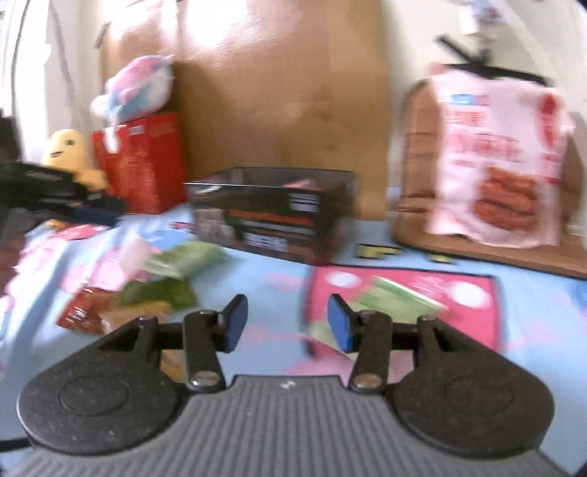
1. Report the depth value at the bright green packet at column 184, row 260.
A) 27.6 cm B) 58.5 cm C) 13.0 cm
A
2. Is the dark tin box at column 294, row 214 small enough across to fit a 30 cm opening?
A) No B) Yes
B
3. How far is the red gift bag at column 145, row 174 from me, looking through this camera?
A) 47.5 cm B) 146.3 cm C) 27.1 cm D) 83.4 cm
A
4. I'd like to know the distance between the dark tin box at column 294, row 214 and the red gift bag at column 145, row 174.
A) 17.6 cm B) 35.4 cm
B
